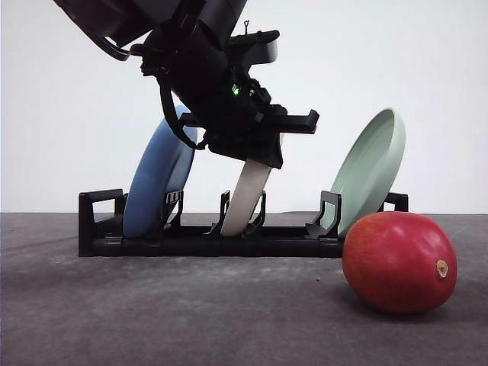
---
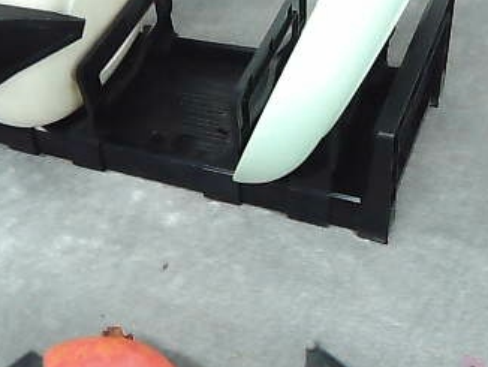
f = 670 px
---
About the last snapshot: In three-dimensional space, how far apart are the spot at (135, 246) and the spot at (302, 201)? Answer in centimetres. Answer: The distance is about 9.6 cm.
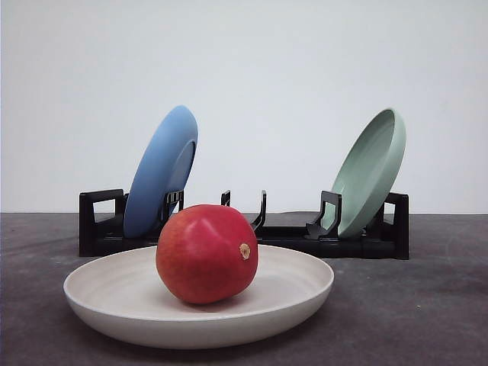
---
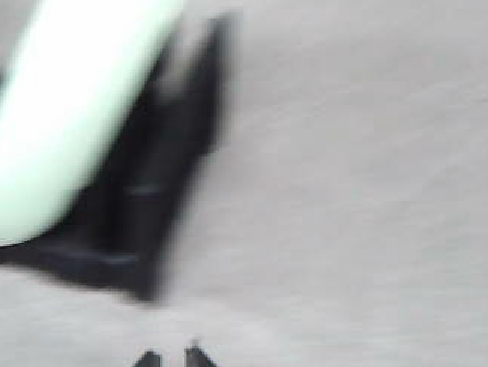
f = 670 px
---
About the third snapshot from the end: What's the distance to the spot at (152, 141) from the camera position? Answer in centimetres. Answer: 42.1 cm or so.
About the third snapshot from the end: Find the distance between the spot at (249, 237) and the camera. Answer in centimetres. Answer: It's about 37.1 cm away.
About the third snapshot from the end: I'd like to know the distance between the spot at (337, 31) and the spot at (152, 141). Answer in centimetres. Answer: I'd say 19.8 cm.
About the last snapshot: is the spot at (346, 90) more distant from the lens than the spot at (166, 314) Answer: Yes.
